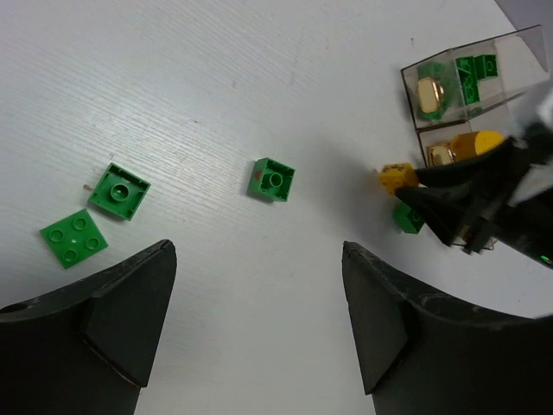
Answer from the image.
Is my hand nearer to the small green brick @ (271, 179) or to the yellow brick @ (396, 176)? The small green brick.
What is the distance between the camera and the green lego @ (73, 238) in cm? Roughly is fine. Roughly 23 centimeters.
Looking at the image, how far left or right of the fingertips is the green lego @ (73, 238) in cm? Roughly is fine. Left: 13 centimeters.
